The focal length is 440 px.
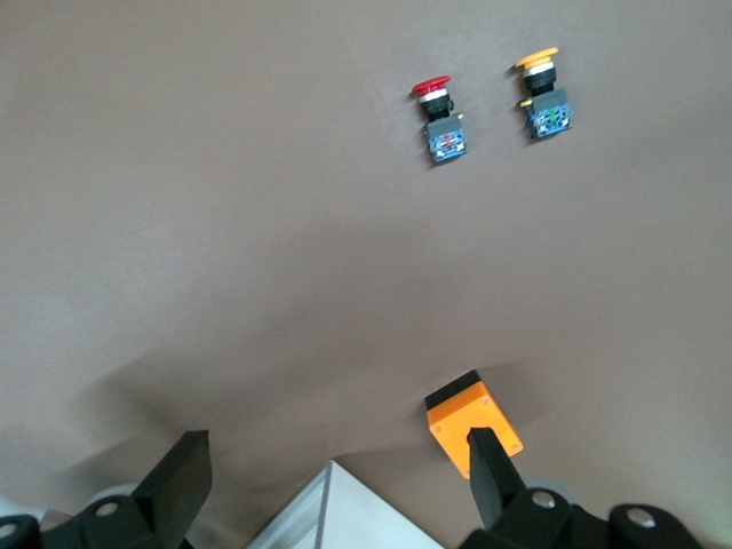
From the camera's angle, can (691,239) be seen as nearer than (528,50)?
No

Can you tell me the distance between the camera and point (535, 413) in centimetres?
52.6

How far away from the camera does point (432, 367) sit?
0.52 metres

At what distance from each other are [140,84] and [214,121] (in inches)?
3.32

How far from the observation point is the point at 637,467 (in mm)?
539

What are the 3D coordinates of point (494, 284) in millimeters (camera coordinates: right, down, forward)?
(139, 9, 490)

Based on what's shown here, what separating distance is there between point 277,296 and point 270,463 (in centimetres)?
22.0

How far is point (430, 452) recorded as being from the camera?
542 millimetres

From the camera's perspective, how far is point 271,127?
1.506 feet

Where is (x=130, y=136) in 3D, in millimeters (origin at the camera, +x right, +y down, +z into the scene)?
(-253, -148, 467)

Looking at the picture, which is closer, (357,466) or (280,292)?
(280,292)

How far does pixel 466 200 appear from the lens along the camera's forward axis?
18.49 inches

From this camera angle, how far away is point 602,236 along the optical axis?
47.3 centimetres

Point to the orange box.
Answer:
[471,421]

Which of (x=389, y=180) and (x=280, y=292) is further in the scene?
(x=280, y=292)

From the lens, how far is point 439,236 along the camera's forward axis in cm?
47.9

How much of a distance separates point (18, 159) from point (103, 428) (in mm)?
330

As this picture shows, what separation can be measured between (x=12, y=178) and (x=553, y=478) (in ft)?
2.36
